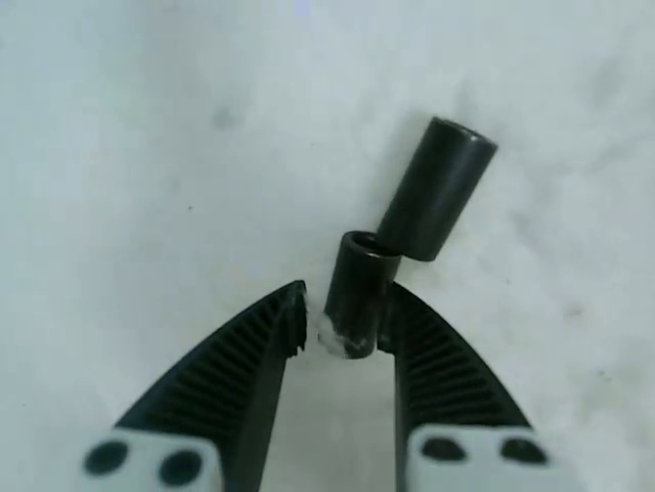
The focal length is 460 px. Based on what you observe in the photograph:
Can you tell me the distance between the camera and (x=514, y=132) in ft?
0.38

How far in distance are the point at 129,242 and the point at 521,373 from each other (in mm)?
144

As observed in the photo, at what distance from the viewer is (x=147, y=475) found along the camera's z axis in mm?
71

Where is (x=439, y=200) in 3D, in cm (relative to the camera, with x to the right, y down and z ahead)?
(2.6, -1.2, 11.9)

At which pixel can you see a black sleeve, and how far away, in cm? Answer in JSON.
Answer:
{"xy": [360, 280], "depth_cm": 12.7}

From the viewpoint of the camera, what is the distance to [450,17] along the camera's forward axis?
0.12 metres

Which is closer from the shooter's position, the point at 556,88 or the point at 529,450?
the point at 529,450

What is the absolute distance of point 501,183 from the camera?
0.392 feet

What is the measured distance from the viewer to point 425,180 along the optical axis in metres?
0.12

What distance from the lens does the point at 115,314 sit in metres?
0.19

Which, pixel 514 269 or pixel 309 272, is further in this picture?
pixel 309 272

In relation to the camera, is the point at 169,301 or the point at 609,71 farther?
the point at 169,301

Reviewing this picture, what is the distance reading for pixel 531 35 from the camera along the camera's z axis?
0.363 feet

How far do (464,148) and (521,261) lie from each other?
1.33 inches

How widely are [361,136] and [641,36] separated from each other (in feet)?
0.23

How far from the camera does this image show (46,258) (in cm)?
19.8

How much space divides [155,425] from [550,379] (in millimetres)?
99

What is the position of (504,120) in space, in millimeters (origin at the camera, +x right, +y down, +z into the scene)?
(42, -32, 116)
